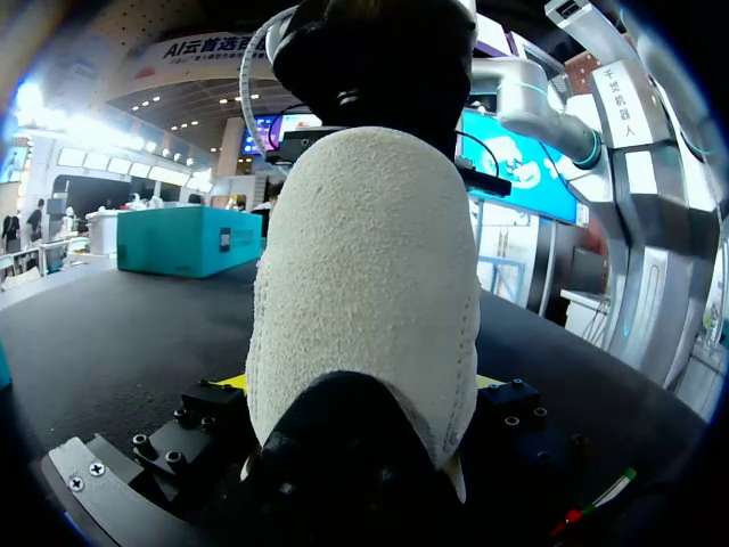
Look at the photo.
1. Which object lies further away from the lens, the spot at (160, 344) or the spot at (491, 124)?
The spot at (491, 124).
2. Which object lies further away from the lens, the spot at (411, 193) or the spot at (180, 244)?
The spot at (180, 244).
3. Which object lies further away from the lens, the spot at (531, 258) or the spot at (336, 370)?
The spot at (531, 258).
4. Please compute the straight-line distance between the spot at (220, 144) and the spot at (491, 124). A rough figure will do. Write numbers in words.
Seven hundred fourteen centimetres.
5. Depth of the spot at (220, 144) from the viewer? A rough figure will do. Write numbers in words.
Five hundred thirty-seven centimetres.
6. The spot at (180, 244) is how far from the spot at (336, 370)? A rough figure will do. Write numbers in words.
Forty-eight centimetres.
